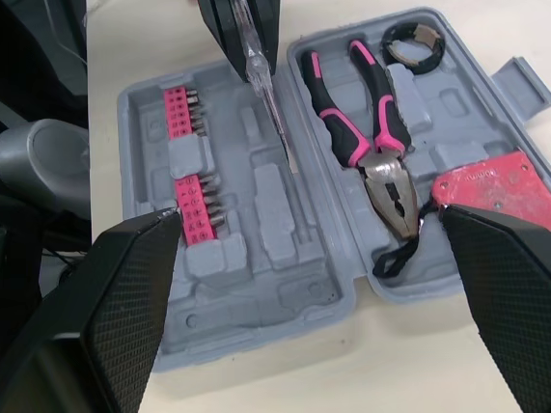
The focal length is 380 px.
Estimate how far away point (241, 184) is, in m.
0.25
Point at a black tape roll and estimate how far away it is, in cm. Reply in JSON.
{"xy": [409, 31], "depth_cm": 28.2}
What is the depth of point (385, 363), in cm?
19.2
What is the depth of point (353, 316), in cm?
20.4
